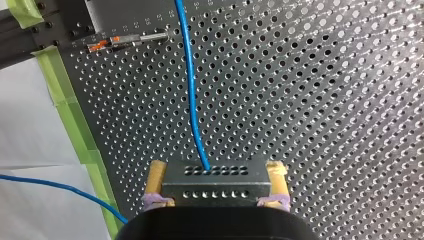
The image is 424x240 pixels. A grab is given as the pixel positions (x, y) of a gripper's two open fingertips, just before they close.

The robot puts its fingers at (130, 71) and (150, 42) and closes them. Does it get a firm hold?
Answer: No

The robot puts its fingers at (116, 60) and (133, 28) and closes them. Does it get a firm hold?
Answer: Yes

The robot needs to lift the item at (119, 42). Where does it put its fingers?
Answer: [[111, 28], [123, 57]]

